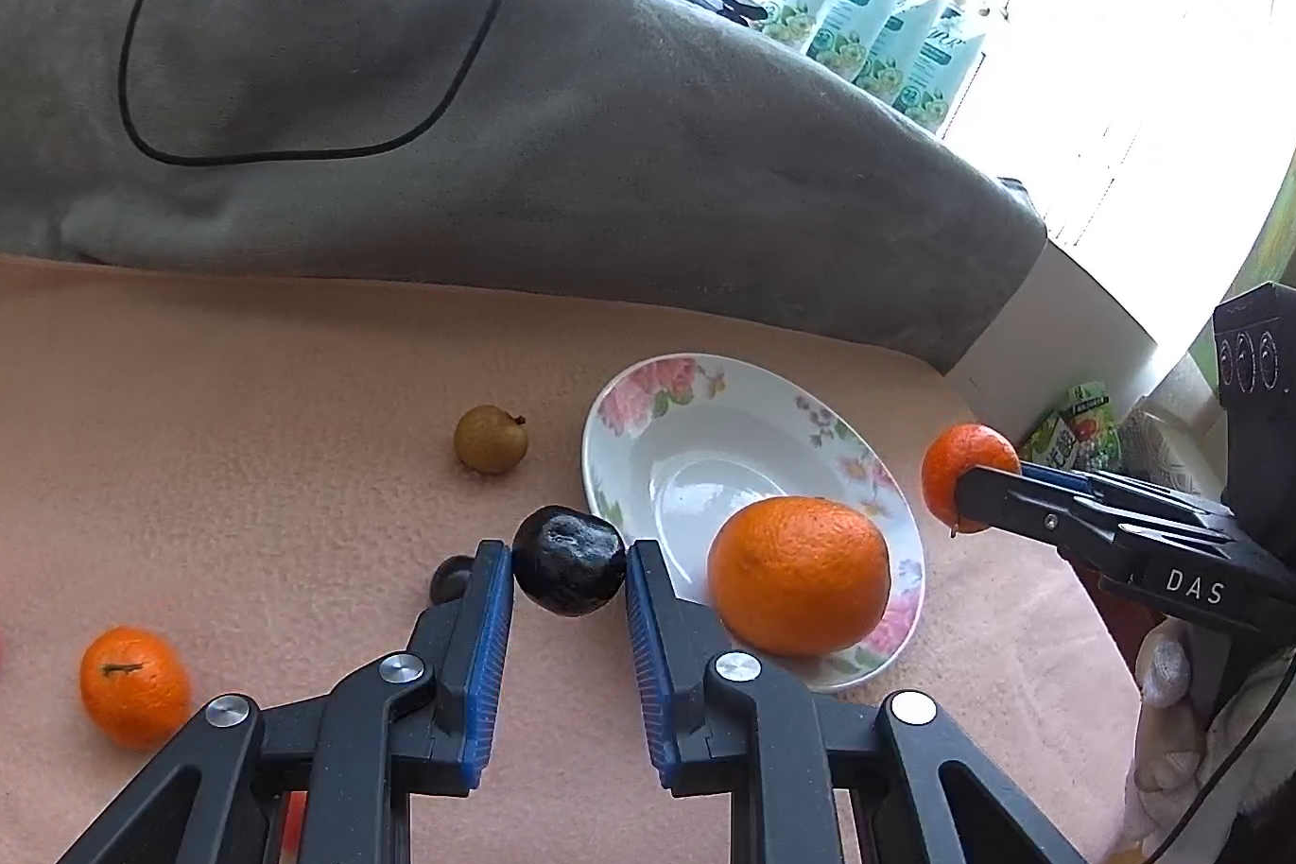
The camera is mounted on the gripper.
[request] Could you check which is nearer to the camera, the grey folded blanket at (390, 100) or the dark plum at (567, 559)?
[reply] From the camera's viewpoint, the closer of the grey folded blanket at (390, 100) and the dark plum at (567, 559) is the dark plum.
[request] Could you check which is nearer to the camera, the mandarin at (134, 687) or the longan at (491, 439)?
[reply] From the camera's viewpoint, the closer of the mandarin at (134, 687) and the longan at (491, 439) is the mandarin.
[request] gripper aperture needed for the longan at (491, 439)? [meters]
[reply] The span of the longan at (491, 439) from edge to edge is 0.031 m.
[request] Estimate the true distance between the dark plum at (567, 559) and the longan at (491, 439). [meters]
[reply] The distance from the dark plum at (567, 559) to the longan at (491, 439) is 0.120 m.
